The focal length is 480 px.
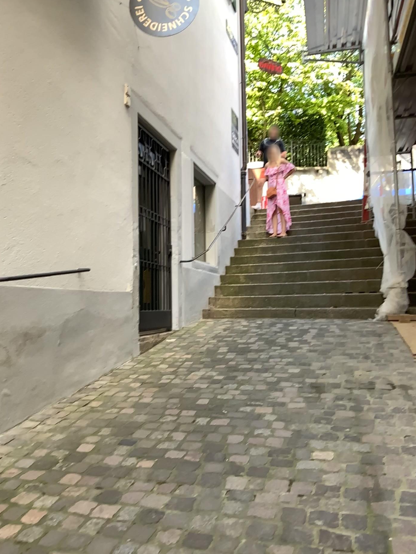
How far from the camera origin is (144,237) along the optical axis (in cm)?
498

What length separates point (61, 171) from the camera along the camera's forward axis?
3352 mm

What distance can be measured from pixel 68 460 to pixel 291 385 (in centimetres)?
152

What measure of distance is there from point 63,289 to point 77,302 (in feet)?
0.66

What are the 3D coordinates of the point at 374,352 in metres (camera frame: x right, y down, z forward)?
(1.36, 0.61, 3.94)

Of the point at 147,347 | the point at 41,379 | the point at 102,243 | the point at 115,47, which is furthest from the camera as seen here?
the point at 147,347

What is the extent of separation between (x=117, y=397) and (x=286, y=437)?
1.29 m

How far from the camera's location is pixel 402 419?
2.52 m

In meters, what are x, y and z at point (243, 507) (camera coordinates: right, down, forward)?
(0.13, 0.86, 1.79)

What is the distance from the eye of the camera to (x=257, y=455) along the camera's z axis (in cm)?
222

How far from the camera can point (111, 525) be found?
1.74 m

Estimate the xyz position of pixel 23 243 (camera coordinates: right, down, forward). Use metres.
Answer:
(-1.13, -0.20, 2.95)

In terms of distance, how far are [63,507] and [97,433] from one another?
72cm

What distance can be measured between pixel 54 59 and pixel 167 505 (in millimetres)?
2917

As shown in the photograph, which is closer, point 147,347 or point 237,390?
point 237,390

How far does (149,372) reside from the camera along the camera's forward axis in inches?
148

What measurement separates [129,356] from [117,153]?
176 centimetres

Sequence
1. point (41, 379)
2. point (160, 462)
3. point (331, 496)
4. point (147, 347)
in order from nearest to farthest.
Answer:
point (331, 496) → point (160, 462) → point (41, 379) → point (147, 347)

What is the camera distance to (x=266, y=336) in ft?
15.9

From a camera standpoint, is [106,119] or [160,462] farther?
[106,119]

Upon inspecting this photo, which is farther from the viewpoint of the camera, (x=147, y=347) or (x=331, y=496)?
(x=147, y=347)

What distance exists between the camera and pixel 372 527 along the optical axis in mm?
1630

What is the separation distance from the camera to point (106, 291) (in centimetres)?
393
